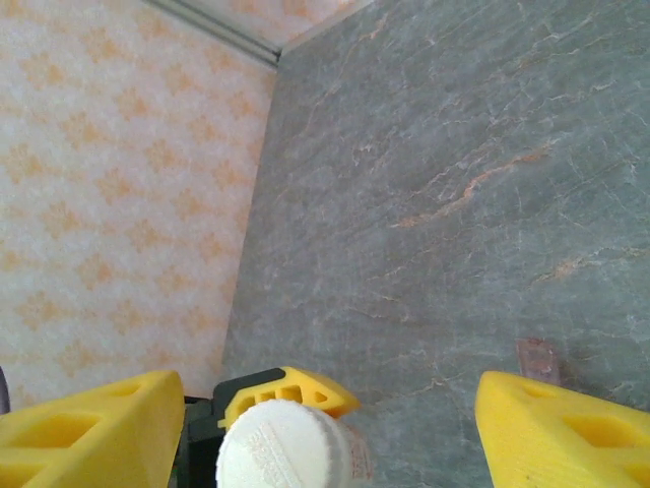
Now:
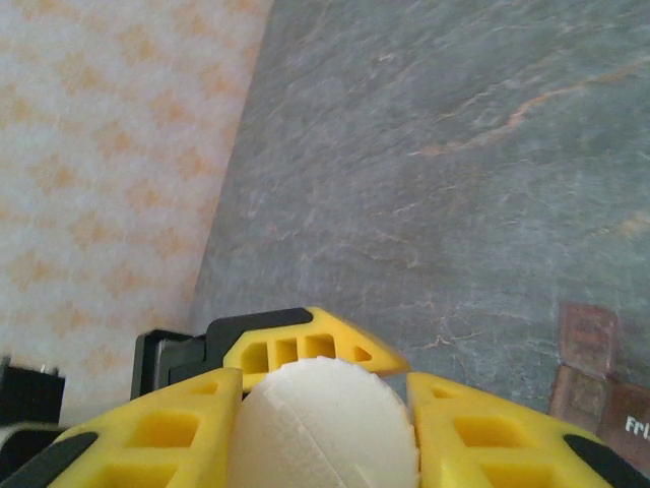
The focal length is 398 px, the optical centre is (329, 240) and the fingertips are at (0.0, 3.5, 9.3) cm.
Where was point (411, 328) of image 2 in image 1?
[410, 375]
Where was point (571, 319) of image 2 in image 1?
[523, 351]
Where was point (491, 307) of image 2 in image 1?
[470, 349]
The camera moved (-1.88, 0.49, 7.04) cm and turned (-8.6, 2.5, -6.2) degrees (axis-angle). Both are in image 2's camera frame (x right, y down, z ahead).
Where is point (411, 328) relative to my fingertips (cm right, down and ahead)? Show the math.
In image 1: (410, 375)
Lens distortion: small
With the camera's turn undone = (410, 375) rotated by (8.6, -2.5, 6.2) degrees = (378, 317)
Disparity in x = 378 - 411 = -33 px
Pixels from centre = 378 - 329 = 49 px
Depth = (focal length * move right - pixels from centre * move ahead) / disparity = (398 * (-1.88) - 49 * 7.04) / (-33) = (-748.24 - 344.96) / (-33) = -1093.2 / (-33) = 33.1 cm
Right of the camera = (x - centre x) * depth / focal length = (411 - 329) * 33.1 / 398 = 6.8 cm
Down from the camera = (y - centre y) * depth / focal length = (328 - 240) * 33.1 / 398 = 7.3 cm
Offset = (right, down, depth) - fingertips = (6.8, 7.3, 33.1) - (0.0, 3.5, 9.3) = (6.8, 3.8, 23.8) cm
Between the fingers? no
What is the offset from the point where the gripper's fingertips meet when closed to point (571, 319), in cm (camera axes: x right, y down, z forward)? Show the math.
In image 1: (523, 351)
Lens distortion: small
With the camera's turn undone = (523, 351) rotated by (8.6, -2.5, 6.2) degrees = (487, 305)
Disparity in x = 487 - 571 = -84 px
Pixels from centre = 487 - 329 = 158 px
Depth = (focal length * move right - pixels from centre * move ahead) / disparity = (398 * (-1.88) - 158 * 7.04) / (-84) = (-748.24 - 1112.32) / (-84) = -1860.56 / (-84) = 22.1 cm
Right of the camera ≈ 13.6 cm
Down from the camera ≈ 4.4 cm
Offset = (right, down, depth) - fingertips = (13.6, 4.4, 22.1) - (0.0, 3.5, 9.3) = (13.6, 0.9, 12.8) cm
Between the fingers? no
